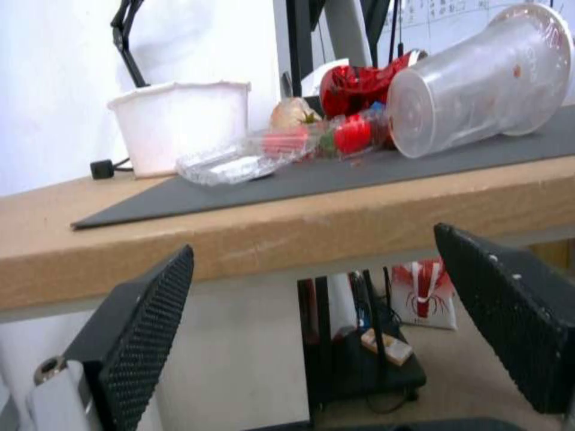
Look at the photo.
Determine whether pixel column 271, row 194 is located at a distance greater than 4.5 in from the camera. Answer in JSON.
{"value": true}
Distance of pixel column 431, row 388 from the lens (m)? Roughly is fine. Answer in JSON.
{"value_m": 1.08}
